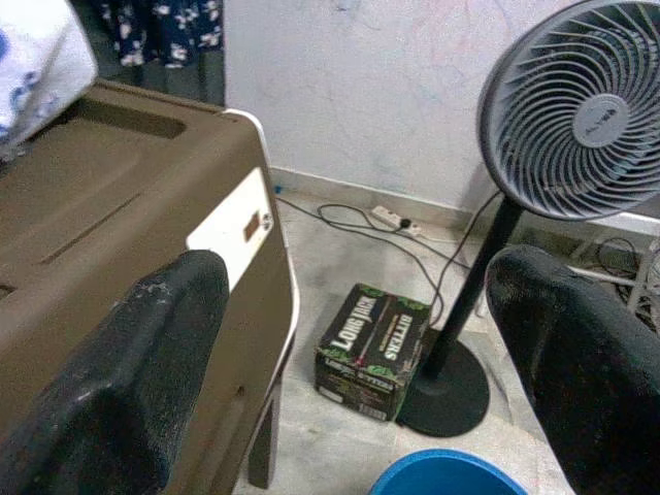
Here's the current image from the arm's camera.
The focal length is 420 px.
Q1. So how far away from us is the green carton in this picture?
[A] 893 mm
[B] 554 mm
[C] 1440 mm
[D] 2323 mm
A1. A

Q2. Edge to edge, how wide is the green carton?
[A] 285 mm
[B] 202 mm
A2. B

